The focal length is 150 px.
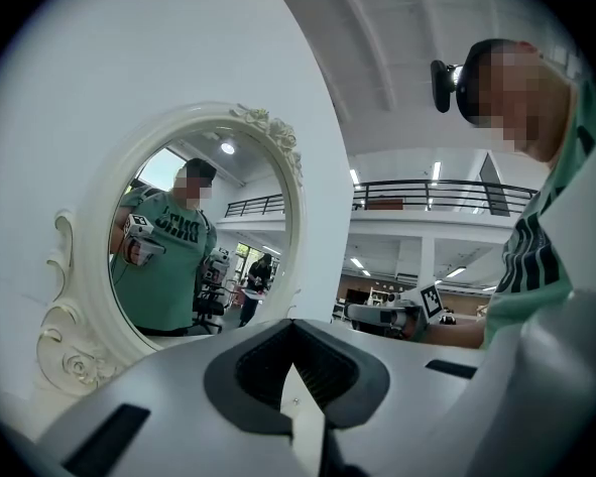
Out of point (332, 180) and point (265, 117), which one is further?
point (332, 180)

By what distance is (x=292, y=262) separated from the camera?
491 mm

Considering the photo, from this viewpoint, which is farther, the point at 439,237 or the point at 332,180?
the point at 439,237

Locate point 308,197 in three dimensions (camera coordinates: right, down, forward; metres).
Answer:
(0.037, -0.150, 0.542)

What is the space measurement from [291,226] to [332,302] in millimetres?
629

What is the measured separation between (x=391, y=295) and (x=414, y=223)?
3026 mm

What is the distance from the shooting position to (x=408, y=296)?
23.7cm

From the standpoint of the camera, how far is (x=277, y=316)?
17.36 inches

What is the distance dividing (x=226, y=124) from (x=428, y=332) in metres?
0.57

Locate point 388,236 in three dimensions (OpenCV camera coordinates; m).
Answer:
(1.833, -0.050, 2.817)

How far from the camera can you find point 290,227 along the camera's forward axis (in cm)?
50.8

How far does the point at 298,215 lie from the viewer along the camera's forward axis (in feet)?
1.63

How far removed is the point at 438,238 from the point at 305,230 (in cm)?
294.6

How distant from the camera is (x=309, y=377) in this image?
0.08m

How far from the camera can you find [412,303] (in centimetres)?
22.2

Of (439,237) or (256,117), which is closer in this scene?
(256,117)

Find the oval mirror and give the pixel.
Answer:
(202, 238)

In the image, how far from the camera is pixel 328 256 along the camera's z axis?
2.490 ft
